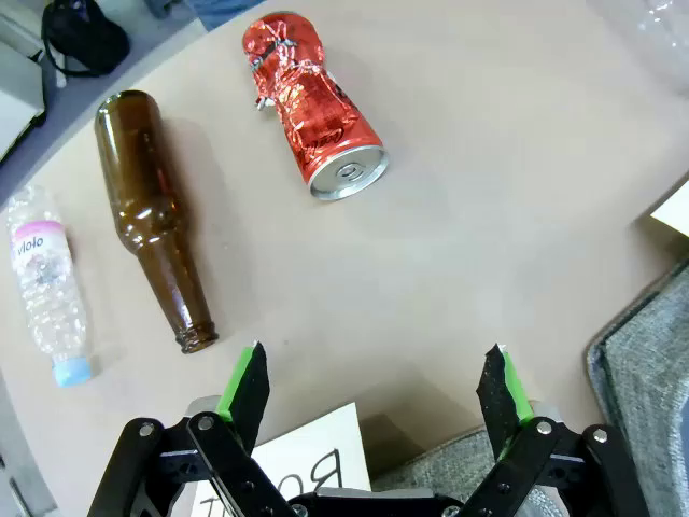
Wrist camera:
Prompt: Check: point [273, 155] nearer than 13 centimetres to camera? (Y/N)
Response: N

Prompt: How much distance separates the camera from point [247, 288]?
Response: 25.5 centimetres

Prompt: depth of point [390, 56]
Response: 25.5 centimetres

